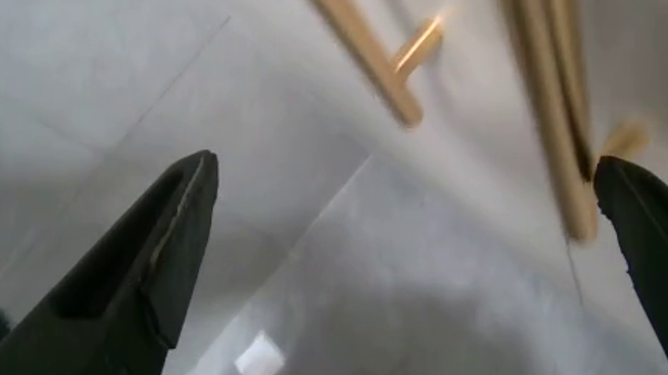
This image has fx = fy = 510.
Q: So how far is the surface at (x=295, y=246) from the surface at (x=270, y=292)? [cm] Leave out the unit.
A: 9.0
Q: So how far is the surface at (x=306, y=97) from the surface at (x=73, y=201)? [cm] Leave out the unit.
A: 31.7
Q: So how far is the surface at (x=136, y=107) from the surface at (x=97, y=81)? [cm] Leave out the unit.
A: 5.2
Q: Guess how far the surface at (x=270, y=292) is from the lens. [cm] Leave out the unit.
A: 88.4
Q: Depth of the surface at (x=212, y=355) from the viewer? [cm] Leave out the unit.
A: 91.1
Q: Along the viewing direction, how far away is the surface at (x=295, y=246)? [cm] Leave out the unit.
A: 88.4
